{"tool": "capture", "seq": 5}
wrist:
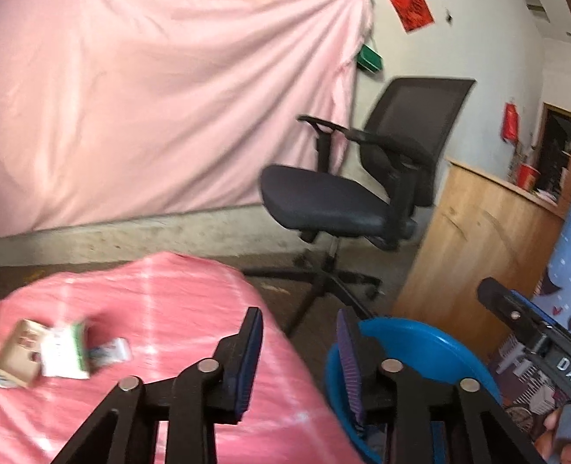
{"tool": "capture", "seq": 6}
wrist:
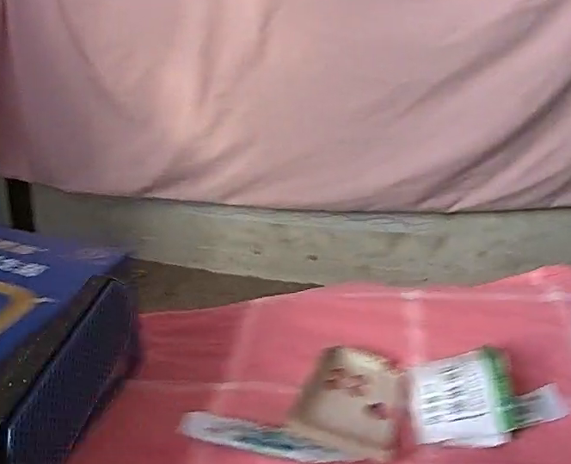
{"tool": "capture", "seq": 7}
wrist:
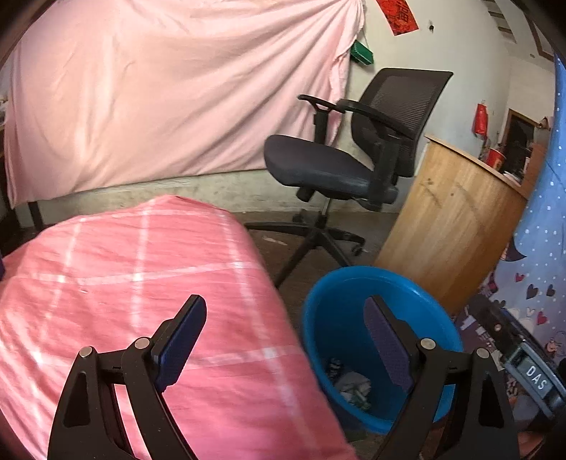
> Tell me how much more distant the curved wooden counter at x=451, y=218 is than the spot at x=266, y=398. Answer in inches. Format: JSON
{"estimate_in": 14.9}
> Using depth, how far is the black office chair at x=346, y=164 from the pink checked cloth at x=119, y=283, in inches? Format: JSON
{"estimate_in": 27.6}
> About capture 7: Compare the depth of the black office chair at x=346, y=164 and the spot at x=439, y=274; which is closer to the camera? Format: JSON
{"estimate": "spot at x=439, y=274"}
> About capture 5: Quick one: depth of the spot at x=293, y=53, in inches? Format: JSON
{"estimate_in": 36.4}
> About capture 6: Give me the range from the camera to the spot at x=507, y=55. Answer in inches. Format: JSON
{"estimate_in": 38.9}
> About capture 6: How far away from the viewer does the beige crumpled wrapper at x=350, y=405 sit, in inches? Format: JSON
{"estimate_in": 10.1}
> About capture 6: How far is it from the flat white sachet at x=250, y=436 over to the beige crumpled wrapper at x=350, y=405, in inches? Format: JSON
{"estimate_in": 2.2}
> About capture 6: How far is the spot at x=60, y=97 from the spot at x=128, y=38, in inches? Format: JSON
{"estimate_in": 8.7}
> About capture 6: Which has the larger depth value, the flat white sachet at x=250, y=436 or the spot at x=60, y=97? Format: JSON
{"estimate": "spot at x=60, y=97"}
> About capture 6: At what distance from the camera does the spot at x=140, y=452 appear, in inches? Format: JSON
{"estimate_in": 8.9}
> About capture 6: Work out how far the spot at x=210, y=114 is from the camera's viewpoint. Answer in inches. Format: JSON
{"estimate_in": 44.4}
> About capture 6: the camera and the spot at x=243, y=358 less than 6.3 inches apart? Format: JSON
{"estimate": false}
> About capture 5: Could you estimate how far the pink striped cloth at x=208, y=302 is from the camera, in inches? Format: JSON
{"estimate_in": 10.6}
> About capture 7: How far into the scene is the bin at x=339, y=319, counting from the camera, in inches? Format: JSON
{"estimate_in": 14.4}
